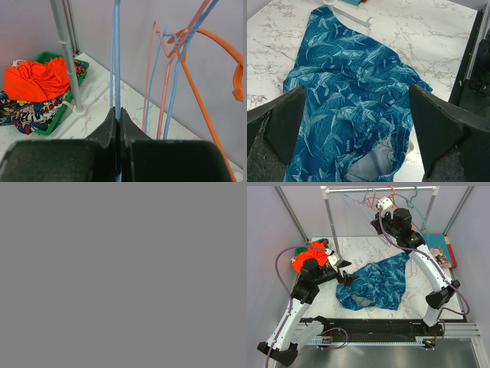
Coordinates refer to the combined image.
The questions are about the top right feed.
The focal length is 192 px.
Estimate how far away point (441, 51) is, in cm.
60.1
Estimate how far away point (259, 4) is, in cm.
70.1
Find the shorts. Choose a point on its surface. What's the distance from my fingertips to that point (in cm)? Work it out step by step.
Where the fingertips would meet: pixel (356, 89), depth: about 14.9 cm
Shorts: pixel (346, 79), depth: about 50.6 cm
Forward = object depth - fingertip depth = 50.6 - 14.9 = 35.7 cm
Right of the fingertips: about -3.1 cm
Down from the fingertips: about 1.9 cm
Distance = sqrt(forward^2 + right^2 + down^2) = sqrt(35.7^2 + (-3.1)^2 + 1.9^2) = 35.9 cm
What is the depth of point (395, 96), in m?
0.489
